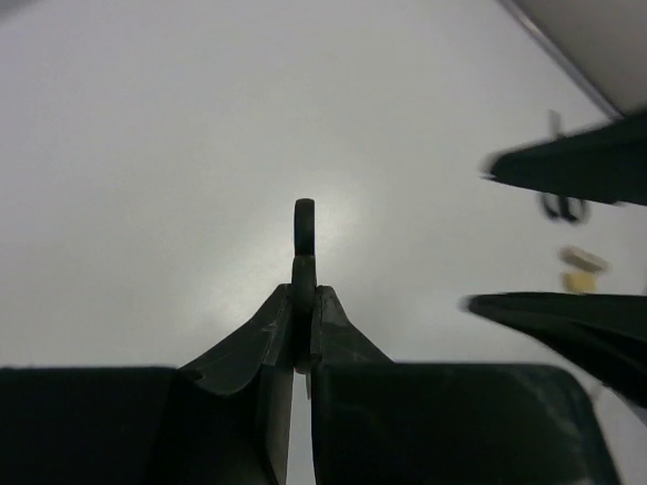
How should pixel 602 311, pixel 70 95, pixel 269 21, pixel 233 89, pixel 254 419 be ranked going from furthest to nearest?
pixel 269 21 > pixel 233 89 > pixel 70 95 > pixel 602 311 > pixel 254 419

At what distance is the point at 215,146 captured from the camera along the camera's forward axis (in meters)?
0.42

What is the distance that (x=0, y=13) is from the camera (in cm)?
39.4

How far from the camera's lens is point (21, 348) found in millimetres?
335

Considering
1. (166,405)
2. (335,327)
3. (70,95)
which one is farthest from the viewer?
(70,95)

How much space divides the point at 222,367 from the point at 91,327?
329mm

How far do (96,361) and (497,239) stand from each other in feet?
1.39

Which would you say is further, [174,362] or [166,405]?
[174,362]

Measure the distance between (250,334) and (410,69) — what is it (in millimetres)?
492

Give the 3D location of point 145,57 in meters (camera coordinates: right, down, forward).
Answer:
(-0.175, -0.183, 0.424)

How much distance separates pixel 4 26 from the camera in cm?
39.2

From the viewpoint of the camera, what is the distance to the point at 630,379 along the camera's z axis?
0.14 metres

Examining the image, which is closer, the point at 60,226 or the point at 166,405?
the point at 166,405

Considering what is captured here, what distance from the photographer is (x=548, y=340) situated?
139mm

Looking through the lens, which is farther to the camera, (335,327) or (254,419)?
(335,327)

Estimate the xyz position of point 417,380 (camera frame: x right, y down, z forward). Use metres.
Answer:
(0.007, 0.011, 0.034)

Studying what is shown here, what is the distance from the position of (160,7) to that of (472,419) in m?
0.52

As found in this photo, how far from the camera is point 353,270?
0.43 metres

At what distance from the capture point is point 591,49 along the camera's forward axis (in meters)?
0.65

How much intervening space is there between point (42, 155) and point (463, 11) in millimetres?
523

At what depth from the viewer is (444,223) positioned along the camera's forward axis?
47.9 centimetres

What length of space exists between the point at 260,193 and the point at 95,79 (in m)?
0.19

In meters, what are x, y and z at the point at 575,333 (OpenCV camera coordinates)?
(0.076, 0.028, 0.130)
